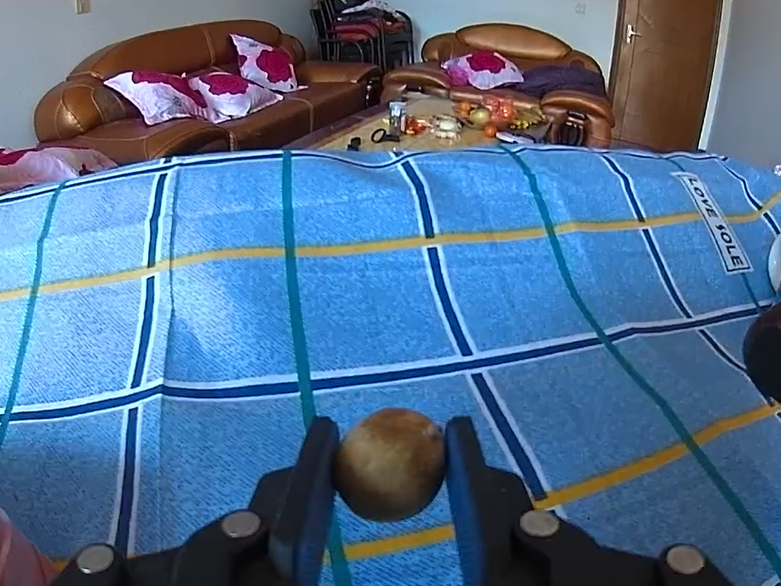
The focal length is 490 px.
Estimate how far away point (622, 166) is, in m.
0.323
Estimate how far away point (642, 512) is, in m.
0.158
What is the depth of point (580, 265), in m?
0.279
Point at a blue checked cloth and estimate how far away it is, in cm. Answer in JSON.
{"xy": [106, 352], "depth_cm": 21.2}
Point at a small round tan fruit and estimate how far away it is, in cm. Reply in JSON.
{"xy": [388, 466], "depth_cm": 10.4}
